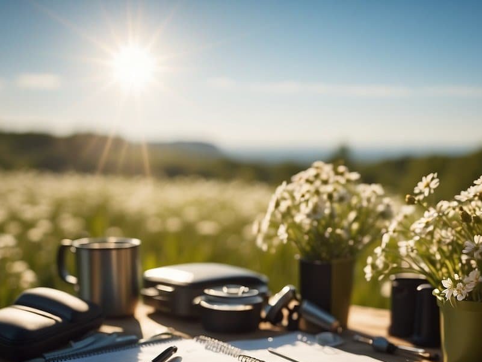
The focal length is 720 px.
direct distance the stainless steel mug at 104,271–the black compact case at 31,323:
18.0 centimeters
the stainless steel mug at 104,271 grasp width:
9.8 centimeters
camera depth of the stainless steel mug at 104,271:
89.9 centimeters
